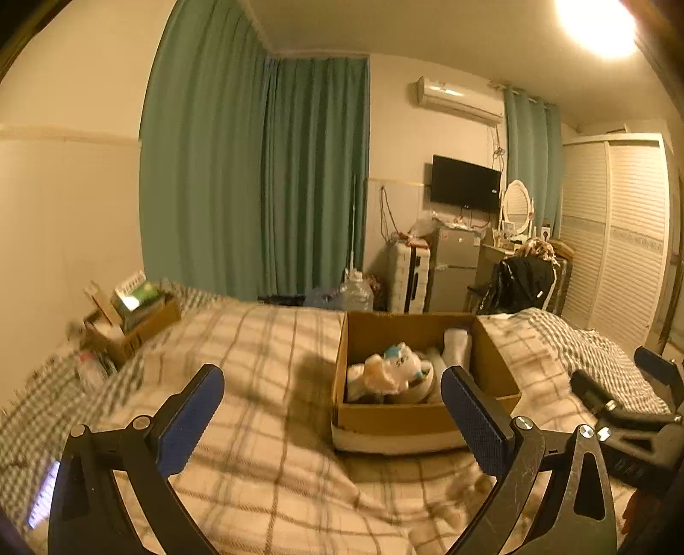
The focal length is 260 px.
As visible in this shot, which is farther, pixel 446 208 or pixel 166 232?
pixel 446 208

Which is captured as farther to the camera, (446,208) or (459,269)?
(446,208)

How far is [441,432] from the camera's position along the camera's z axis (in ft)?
0.792

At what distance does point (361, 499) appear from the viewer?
0.215 metres

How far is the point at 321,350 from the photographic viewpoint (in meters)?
0.442

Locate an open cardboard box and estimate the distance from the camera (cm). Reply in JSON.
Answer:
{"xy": [410, 416], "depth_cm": 23.3}

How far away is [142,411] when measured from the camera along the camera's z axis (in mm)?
224

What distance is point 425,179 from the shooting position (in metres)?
2.108

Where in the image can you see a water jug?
(354,294)

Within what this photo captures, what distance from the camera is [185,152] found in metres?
0.954

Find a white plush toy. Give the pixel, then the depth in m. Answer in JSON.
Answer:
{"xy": [400, 367], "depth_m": 0.340}

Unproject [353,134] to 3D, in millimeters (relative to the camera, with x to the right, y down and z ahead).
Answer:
(193, -1416, 2056)

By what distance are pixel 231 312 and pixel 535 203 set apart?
2912 mm

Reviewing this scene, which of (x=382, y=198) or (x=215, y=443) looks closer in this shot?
(x=215, y=443)

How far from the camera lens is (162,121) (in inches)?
28.59

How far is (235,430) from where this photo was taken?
0.236m

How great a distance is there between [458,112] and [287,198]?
1.863 metres

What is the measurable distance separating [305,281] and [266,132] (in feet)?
4.779

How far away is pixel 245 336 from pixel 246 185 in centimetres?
173.4

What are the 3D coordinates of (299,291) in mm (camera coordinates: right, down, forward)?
(-311, -4, 2513)
